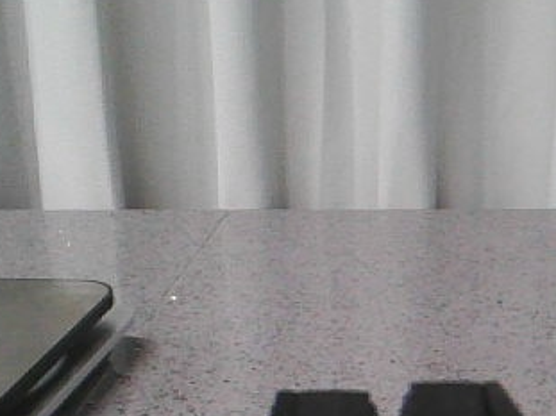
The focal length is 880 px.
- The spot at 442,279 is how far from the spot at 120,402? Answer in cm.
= 22.5
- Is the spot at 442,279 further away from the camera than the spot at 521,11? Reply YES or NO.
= NO.
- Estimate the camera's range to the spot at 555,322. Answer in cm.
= 47.6
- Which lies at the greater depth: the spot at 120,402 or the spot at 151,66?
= spot at 151,66
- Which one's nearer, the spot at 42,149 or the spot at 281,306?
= spot at 281,306
